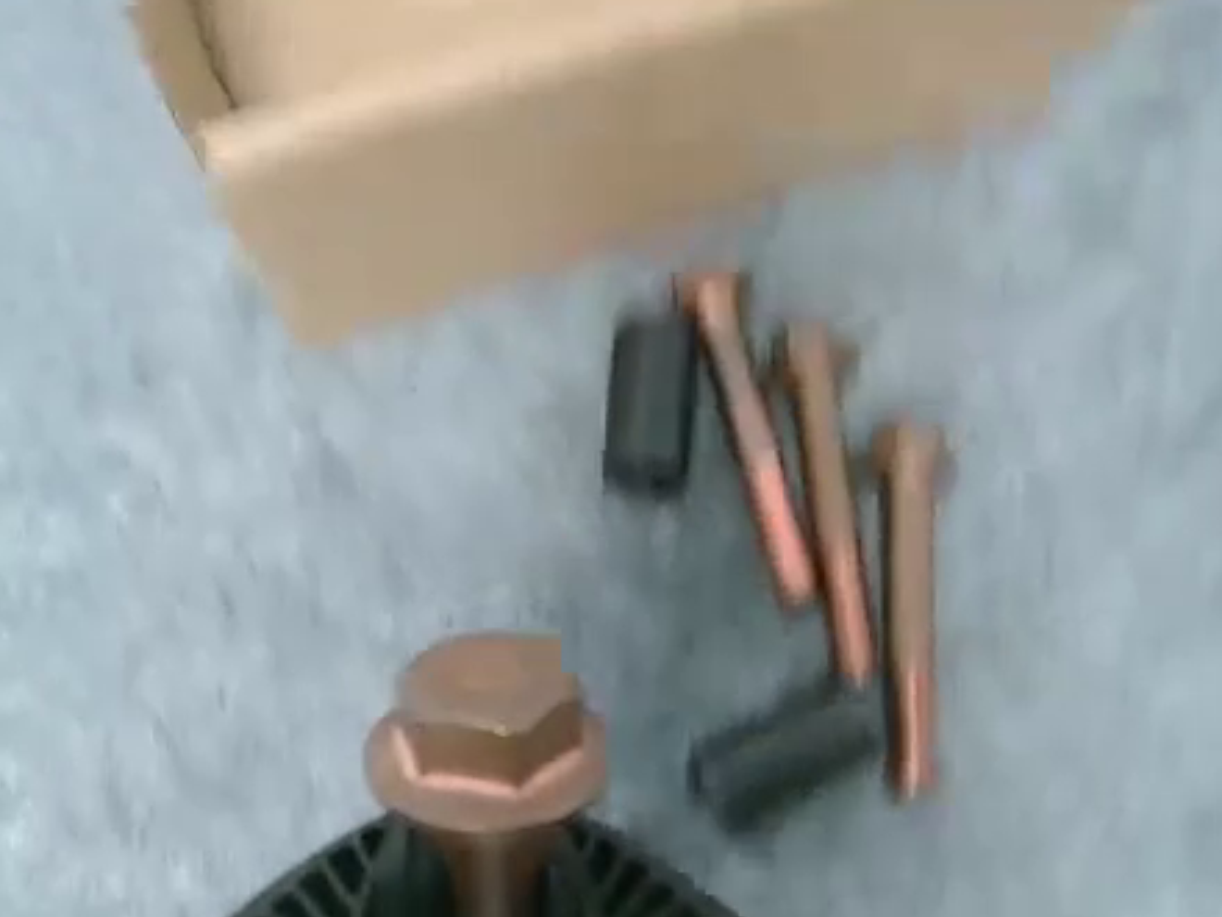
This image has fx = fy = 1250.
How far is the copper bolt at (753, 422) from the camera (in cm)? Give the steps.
Actual size ≈ 7.3 cm
Endpoints: (705, 274), (812, 598)
Size in pixels = √((812 − 705)² + (598 − 274)²) = 341 px
Depth = focal length × actual size / size in pixels = 1250 × 7.3 / 341 = 26.8 cm
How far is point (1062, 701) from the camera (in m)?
0.26
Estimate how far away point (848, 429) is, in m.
0.27
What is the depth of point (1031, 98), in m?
0.28
